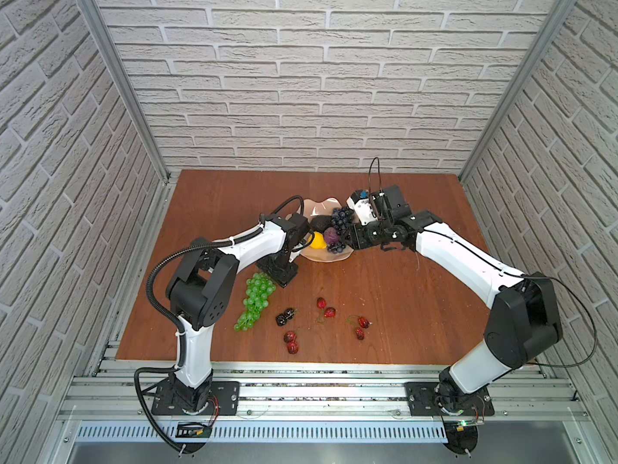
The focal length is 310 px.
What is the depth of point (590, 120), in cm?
73.3
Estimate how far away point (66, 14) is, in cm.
74.2
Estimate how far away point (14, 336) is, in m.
0.60
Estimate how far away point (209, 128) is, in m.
1.12
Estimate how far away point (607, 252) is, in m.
0.69
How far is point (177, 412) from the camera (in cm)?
72.8
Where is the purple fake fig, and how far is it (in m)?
(331, 235), 1.001 m
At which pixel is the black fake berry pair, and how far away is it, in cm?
(281, 319), 86.0 cm
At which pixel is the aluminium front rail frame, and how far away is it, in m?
(279, 404), 0.748 m
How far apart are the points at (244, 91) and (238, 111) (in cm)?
7.9
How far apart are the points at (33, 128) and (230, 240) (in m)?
0.48
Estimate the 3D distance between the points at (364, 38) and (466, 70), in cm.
34.6
